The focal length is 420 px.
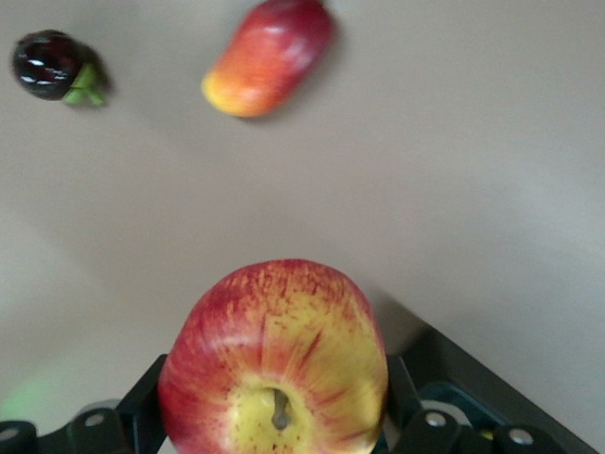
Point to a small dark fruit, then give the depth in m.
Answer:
[49, 65], 0.353 m

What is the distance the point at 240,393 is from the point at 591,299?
1.330ft

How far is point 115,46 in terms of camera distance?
0.39 meters

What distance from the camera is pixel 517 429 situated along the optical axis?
0.341ft

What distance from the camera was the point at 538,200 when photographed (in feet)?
1.23

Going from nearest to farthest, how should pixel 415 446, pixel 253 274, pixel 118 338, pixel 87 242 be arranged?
pixel 415 446 → pixel 253 274 → pixel 87 242 → pixel 118 338

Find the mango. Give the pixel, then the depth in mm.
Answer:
(271,53), 318 mm

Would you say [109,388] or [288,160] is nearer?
[288,160]

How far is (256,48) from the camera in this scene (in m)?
0.32

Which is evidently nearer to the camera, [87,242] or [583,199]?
[583,199]

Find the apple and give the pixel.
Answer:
[275, 377]

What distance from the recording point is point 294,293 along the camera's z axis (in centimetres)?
11.6

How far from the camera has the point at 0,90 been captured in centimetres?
42.1

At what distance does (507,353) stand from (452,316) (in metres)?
0.07

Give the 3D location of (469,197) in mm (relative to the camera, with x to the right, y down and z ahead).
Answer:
(153, -27, 382)

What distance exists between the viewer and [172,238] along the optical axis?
0.44 m

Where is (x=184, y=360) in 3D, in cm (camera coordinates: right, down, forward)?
(-3.2, 3.6, 11.5)

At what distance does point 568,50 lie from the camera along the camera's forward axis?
1.096 ft

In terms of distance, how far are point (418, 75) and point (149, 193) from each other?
0.928 feet
